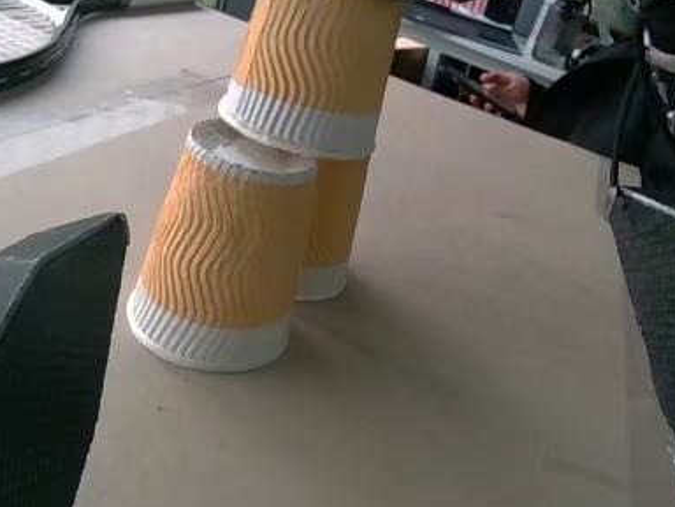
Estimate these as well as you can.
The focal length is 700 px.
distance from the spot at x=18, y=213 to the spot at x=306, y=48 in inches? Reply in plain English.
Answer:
That's roughly 6.9 in.
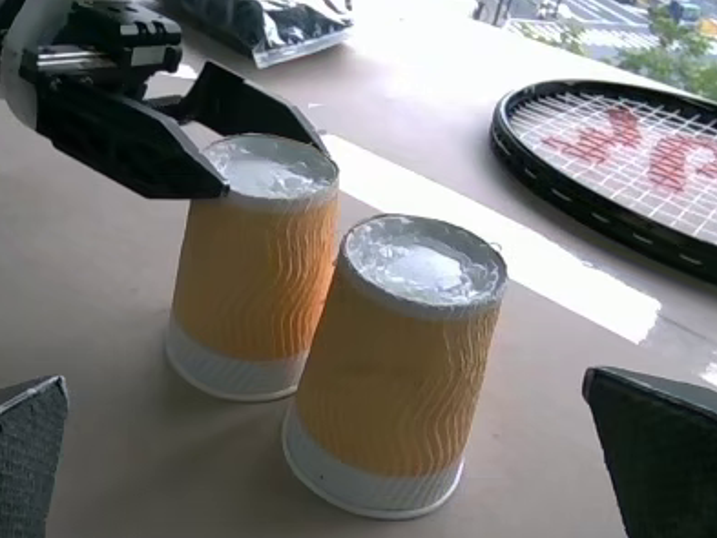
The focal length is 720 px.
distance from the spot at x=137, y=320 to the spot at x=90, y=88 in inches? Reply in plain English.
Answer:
That's roughly 4.1 in.
